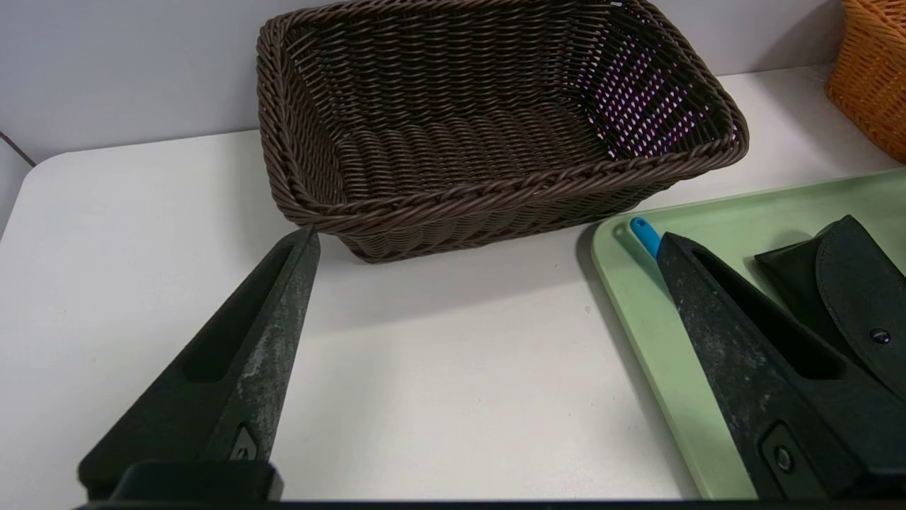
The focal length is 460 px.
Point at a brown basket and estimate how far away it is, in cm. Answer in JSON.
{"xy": [496, 191], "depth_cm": 25.1}
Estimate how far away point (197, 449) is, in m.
0.062
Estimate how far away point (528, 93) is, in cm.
41.7
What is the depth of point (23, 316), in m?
0.308
